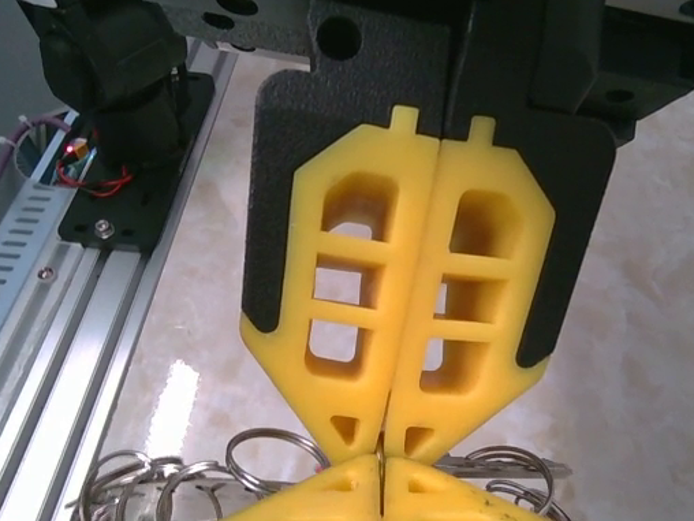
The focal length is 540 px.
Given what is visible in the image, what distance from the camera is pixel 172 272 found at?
0.394 m

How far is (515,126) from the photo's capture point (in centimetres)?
7.6

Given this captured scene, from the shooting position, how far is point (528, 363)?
0.087 m

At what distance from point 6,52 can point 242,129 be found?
0.255 m

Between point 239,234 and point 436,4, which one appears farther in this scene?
point 239,234

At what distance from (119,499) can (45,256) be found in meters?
0.193

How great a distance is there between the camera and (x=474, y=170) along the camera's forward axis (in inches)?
3.06

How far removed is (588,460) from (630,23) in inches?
11.53

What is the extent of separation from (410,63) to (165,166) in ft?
1.308

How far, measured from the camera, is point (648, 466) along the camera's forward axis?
0.314 meters

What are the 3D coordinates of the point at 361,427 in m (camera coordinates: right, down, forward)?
(0.002, 0.028, 0.090)

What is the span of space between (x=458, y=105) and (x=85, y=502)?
32.0 centimetres

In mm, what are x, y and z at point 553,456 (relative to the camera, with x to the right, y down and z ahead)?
(128, 121, 319)

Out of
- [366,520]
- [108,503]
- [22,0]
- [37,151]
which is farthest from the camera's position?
[37,151]

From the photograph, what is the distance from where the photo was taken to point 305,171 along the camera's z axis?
0.254 feet

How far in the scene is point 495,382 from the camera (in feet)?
0.287

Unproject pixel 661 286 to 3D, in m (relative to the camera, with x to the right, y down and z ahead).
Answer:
(0.239, 0.020, 0.392)

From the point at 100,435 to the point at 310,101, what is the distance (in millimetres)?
316

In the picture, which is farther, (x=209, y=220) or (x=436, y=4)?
(x=209, y=220)

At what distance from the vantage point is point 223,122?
0.487 metres

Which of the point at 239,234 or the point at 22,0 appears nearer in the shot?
the point at 22,0

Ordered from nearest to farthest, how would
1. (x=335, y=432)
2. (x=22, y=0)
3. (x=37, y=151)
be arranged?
(x=335, y=432)
(x=22, y=0)
(x=37, y=151)

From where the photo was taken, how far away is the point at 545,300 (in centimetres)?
8.3
